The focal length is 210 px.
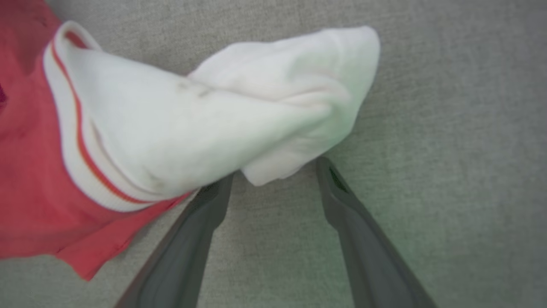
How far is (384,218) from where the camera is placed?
0.093 meters

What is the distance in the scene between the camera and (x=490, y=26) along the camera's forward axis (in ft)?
0.284

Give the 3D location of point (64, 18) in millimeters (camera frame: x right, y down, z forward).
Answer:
(-123, -79, 115)

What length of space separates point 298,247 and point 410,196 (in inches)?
2.22

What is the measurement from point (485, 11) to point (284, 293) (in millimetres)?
161

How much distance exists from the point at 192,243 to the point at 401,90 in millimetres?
103

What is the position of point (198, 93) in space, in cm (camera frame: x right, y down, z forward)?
(-2.3, -1.8, 6.3)

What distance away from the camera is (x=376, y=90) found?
9.3 cm

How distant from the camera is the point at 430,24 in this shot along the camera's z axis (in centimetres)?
9.0

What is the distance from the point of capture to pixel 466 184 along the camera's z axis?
0.088m

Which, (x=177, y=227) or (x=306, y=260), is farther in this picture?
(x=306, y=260)

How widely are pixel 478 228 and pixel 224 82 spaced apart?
0.398 ft

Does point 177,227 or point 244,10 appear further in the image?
point 244,10

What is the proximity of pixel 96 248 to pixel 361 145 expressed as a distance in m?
0.148

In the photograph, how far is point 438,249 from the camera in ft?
0.294

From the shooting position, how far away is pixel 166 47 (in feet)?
0.344

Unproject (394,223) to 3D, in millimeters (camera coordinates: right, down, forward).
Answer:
(55, 33, 93)

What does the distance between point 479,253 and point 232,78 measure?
127 mm

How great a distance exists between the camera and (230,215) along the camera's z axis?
10.4cm

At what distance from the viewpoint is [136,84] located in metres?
0.062

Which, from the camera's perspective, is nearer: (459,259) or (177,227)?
(177,227)
